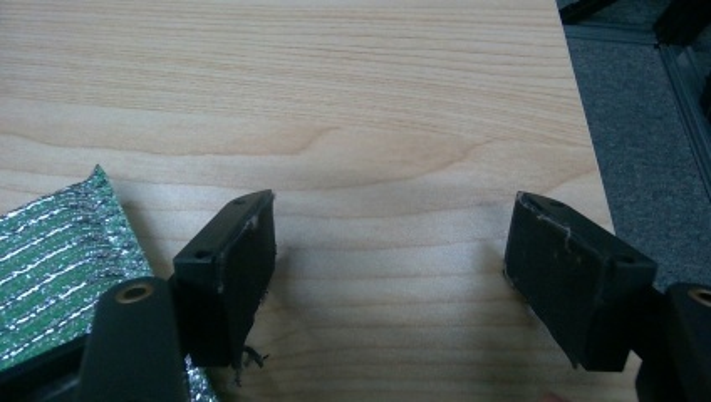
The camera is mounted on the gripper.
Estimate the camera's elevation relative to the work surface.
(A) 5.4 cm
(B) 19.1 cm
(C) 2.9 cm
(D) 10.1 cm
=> D
